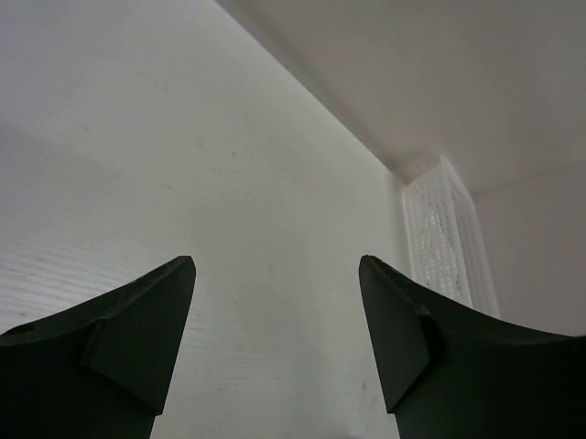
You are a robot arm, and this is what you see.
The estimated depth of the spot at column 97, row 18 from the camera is 30 cm.
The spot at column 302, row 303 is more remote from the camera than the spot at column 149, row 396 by 31 cm.
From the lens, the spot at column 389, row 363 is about 11 cm away.
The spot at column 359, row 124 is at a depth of 68 cm.
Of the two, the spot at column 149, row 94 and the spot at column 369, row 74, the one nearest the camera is the spot at column 149, row 94.
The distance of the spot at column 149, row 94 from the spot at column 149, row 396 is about 28 cm.
